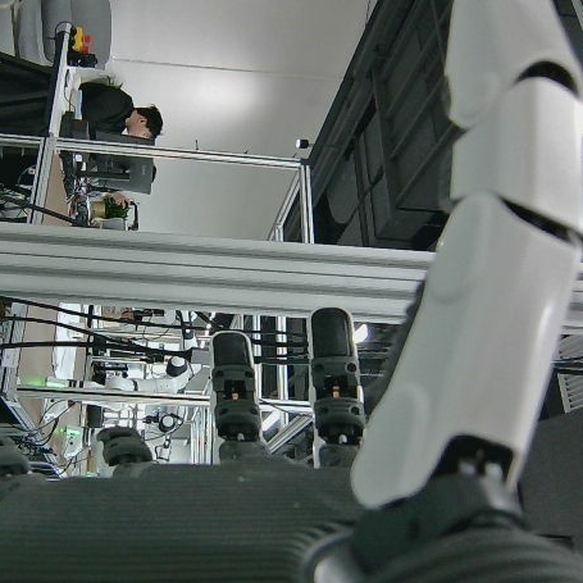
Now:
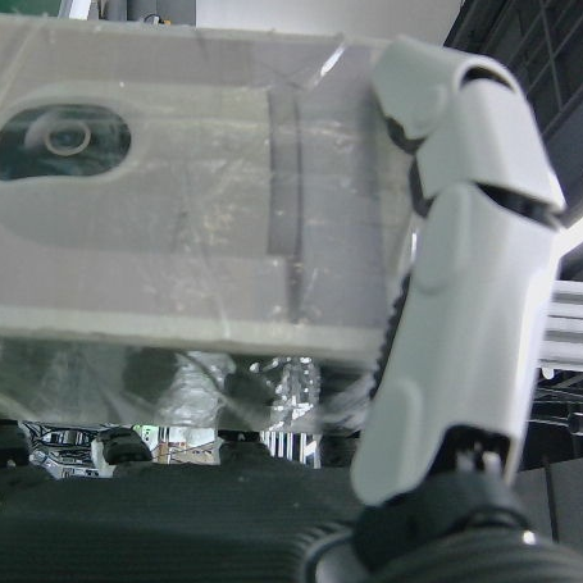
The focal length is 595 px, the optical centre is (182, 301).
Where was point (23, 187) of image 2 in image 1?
out of view
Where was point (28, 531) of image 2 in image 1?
on the gripper
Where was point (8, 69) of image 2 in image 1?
out of view
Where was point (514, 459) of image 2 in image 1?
on the gripper
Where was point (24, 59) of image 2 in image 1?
out of view
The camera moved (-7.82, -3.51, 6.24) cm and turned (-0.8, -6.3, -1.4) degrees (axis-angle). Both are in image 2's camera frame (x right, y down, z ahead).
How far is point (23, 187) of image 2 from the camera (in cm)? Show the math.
Same point in image 1: out of view, so can't triangulate
Estimated depth ≈ 13.2 cm
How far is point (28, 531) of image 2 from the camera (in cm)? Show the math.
Same point in image 1: it moves with the camera, so can't triangulate
Estimated depth ≈ 8.2 cm
